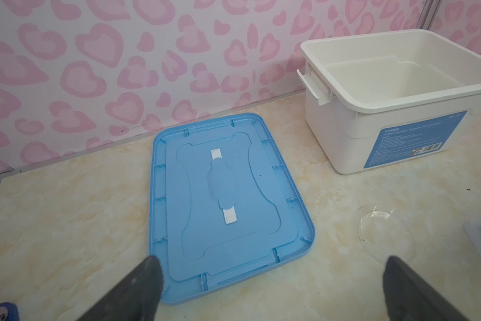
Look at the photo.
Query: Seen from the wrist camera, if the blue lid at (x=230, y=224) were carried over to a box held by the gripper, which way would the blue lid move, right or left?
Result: right
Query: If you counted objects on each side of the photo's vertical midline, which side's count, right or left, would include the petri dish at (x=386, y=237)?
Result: right
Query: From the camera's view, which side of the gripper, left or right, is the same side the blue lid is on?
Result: left
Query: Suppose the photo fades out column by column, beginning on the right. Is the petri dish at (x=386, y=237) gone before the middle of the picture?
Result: yes
